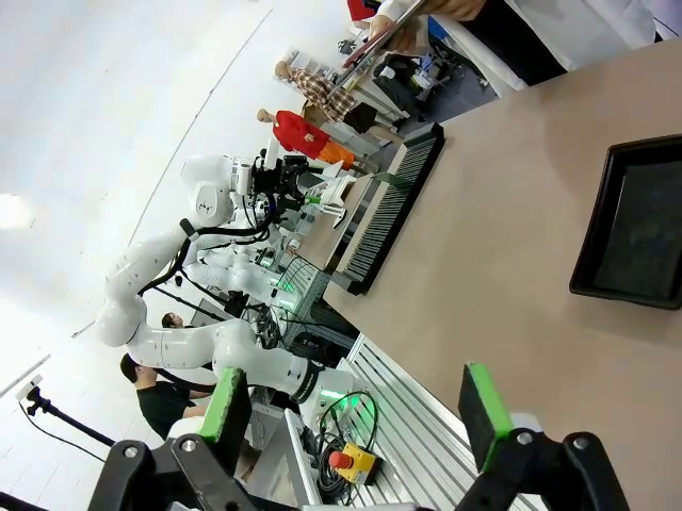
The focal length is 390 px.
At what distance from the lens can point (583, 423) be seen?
289mm

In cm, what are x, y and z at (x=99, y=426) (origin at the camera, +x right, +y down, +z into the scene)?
(-221.0, 148.6, 279.3)

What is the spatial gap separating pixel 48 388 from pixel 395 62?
181.82 inches

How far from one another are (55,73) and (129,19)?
1290 millimetres

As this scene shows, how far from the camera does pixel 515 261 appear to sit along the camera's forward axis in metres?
0.50

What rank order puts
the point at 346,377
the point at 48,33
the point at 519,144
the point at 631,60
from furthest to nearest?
the point at 48,33
the point at 346,377
the point at 519,144
the point at 631,60

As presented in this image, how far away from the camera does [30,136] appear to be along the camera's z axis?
3.91 meters

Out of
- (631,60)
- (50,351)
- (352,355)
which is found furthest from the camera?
(50,351)

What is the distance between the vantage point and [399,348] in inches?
26.29

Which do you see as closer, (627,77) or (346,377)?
(627,77)

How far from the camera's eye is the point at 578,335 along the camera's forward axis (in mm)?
345

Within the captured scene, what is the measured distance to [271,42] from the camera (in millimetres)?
4582

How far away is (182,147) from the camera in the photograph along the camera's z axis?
15.360 feet

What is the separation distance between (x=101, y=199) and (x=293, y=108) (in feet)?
9.65

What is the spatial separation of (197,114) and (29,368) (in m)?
3.71

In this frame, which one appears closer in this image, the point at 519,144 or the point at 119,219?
the point at 519,144

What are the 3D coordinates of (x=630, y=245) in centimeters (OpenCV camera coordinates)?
(29.2, -1.8, 31.2)

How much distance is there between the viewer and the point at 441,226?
74.1 cm

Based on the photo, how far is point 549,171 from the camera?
0.51 m

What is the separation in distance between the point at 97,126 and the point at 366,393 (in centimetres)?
518.8

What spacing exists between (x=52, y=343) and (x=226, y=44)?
170.87 inches

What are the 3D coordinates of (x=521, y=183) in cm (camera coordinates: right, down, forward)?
(28.6, -12.7, 55.8)
